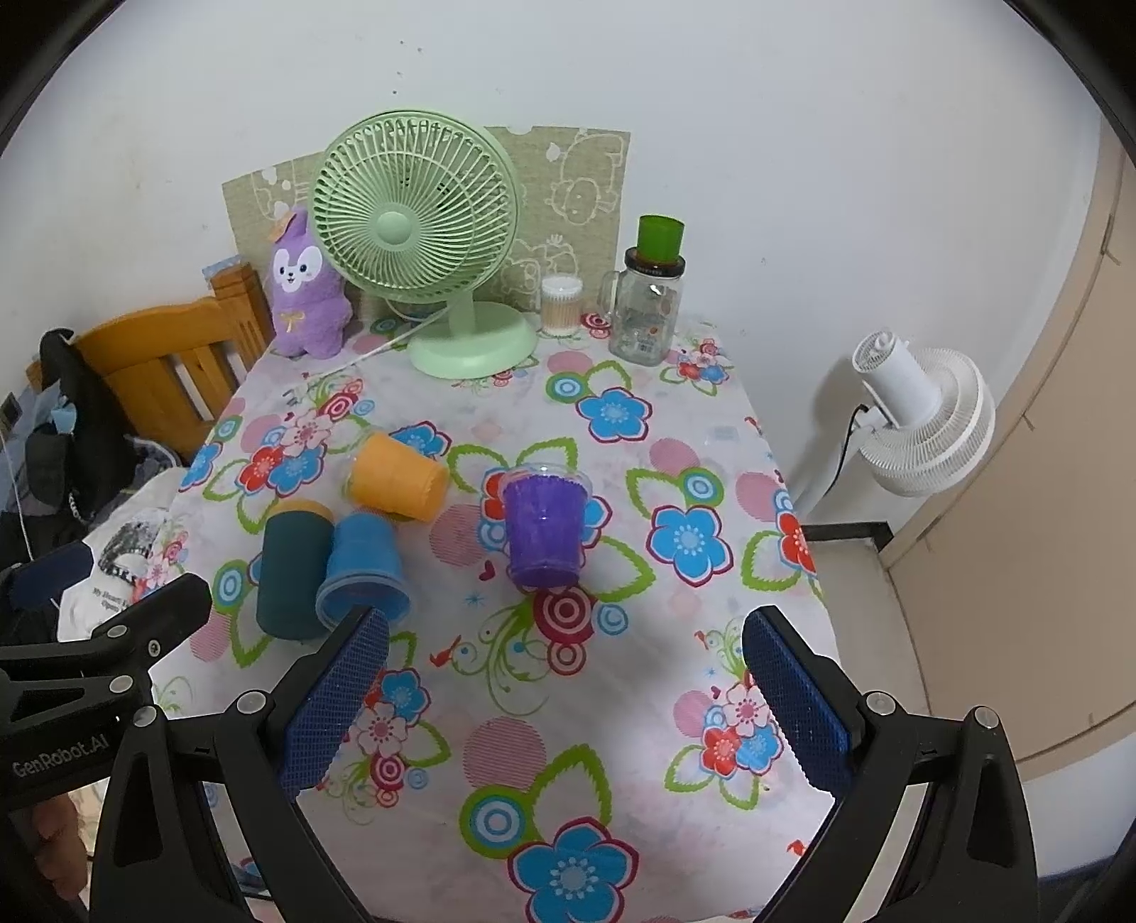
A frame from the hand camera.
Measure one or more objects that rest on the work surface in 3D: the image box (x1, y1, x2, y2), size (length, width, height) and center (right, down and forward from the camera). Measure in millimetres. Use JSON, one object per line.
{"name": "purple cup", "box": [501, 464, 591, 589], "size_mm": [80, 66, 68], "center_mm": [-17, 61, 336]}
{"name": "cotton swab container", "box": [348, 432, 449, 522], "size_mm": [79, 49, 66], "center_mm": [-144, 23, 363]}

